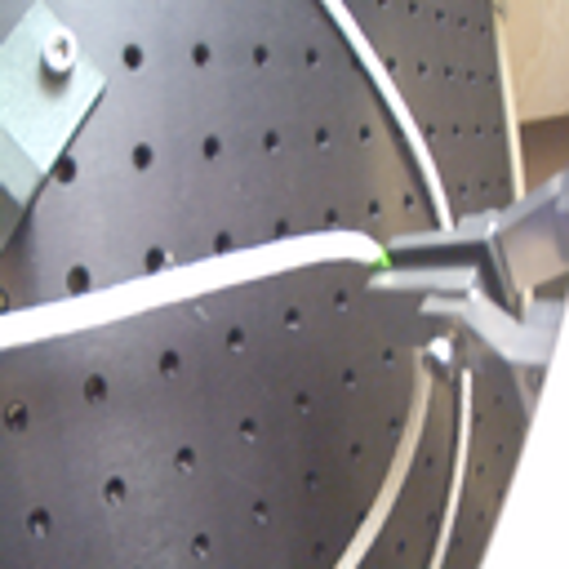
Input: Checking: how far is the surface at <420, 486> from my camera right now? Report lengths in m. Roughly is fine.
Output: About 0.22 meters.
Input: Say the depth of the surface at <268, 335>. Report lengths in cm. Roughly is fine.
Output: About 17 centimeters.
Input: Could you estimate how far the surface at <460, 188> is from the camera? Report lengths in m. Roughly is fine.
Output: About 0.25 meters.
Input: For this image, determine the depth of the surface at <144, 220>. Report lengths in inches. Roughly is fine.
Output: About 5 inches.
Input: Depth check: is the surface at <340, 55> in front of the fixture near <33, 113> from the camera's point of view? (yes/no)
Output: No.
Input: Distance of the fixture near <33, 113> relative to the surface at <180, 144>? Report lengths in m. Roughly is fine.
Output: About 0.05 meters.
